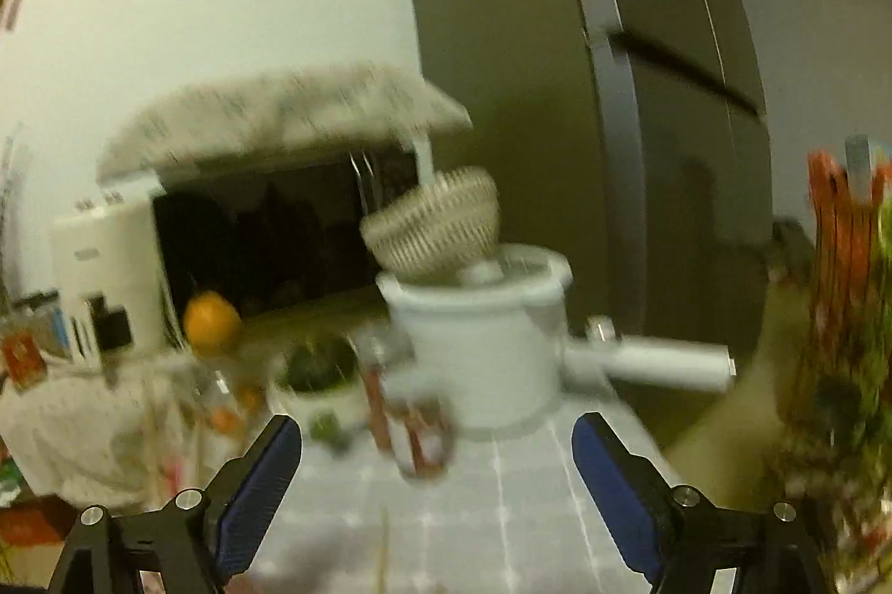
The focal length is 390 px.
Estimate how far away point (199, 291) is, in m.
0.50
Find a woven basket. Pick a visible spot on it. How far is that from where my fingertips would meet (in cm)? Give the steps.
Where the fingertips would meet: at (441, 420), depth ~ 12.9 cm
Woven basket: at (435, 224), depth ~ 40.4 cm
Ahead = object depth - fingertip depth = 40.4 - 12.9 = 27.5 cm
Right of the fingertips ~ -0.4 cm
Down from the fingertips ~ -13.2 cm
Total distance = sqrt(ahead**2 + right**2 + down**2) = sqrt(27.5**2 + (-0.4)**2 + (-13.2)**2) = 30.5 cm
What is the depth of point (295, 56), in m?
0.73
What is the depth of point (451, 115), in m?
0.56
